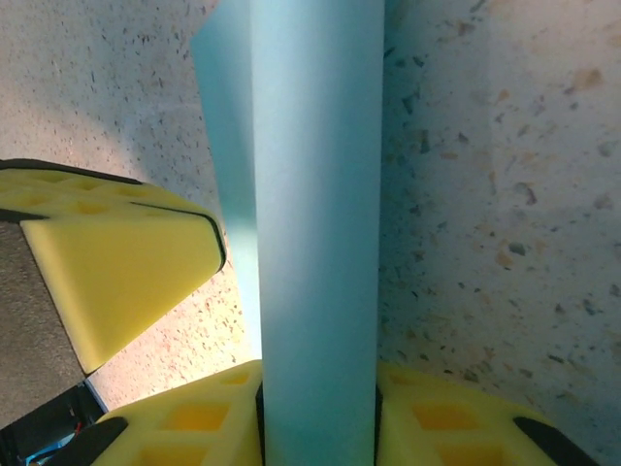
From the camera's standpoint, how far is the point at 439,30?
0.233ft

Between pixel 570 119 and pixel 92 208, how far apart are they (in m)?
0.099

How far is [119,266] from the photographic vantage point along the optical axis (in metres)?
0.082

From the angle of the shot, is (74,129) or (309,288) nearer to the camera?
(309,288)

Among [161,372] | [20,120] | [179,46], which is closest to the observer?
[179,46]

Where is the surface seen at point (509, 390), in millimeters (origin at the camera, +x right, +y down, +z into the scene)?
(41, 32, 79)

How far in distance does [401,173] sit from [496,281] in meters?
0.030

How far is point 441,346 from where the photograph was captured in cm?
8.8

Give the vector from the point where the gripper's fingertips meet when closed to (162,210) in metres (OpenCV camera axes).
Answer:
(-0.039, -0.041, 0.002)

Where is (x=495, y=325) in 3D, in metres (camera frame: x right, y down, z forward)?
(0.038, 0.018, 0.077)

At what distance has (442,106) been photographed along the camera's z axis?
74 mm

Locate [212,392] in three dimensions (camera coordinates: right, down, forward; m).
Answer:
(-0.019, 0.029, 0.071)

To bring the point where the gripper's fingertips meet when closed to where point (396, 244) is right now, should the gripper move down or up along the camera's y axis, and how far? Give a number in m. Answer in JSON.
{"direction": "up", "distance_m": 0.033}

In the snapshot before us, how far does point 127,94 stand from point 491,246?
0.164m

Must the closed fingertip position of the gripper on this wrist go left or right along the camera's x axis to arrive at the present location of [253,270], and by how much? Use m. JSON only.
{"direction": "left", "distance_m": 0.021}

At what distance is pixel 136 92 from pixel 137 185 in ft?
0.230

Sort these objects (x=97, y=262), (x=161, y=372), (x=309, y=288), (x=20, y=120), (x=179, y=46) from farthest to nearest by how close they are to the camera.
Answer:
(x=20, y=120) > (x=161, y=372) > (x=179, y=46) > (x=97, y=262) > (x=309, y=288)

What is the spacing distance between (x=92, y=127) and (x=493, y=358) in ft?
0.727

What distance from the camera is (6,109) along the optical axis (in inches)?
13.80

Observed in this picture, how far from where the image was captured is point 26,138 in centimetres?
32.3

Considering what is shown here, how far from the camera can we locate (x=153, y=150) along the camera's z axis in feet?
0.538

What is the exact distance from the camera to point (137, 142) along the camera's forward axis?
0.173 m

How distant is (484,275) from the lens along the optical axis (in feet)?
0.251

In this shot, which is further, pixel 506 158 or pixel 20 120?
pixel 20 120

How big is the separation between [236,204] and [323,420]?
82 mm

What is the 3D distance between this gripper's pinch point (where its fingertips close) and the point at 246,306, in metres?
0.054

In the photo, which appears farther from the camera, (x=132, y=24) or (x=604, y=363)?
(x=132, y=24)
